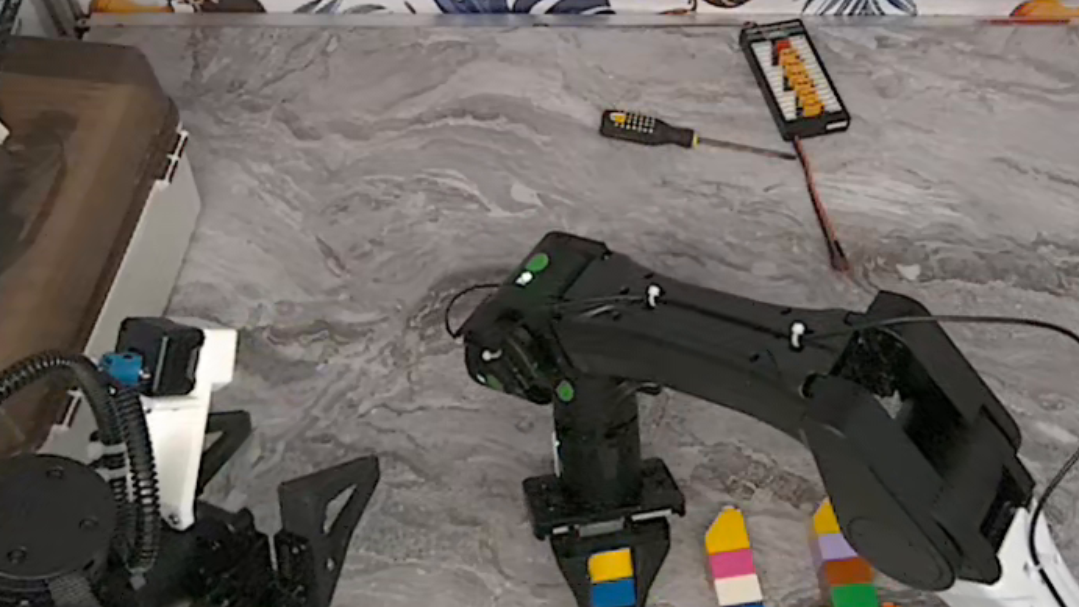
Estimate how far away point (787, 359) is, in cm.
59.7
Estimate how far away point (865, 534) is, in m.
0.588
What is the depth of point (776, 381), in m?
0.588
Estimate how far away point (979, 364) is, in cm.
59.8
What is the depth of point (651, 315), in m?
0.657
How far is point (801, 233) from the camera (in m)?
1.070
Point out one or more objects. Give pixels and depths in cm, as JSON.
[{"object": "red black cable", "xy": [808, 166], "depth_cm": 111.1}, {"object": "black yellow screwdriver", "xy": [614, 120], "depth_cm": 111.7}, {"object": "black screwdriver bit case", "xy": [804, 97], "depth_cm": 114.8}]
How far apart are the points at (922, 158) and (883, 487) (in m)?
0.627
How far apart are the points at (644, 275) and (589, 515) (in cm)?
18.5
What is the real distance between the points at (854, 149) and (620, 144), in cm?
22.8
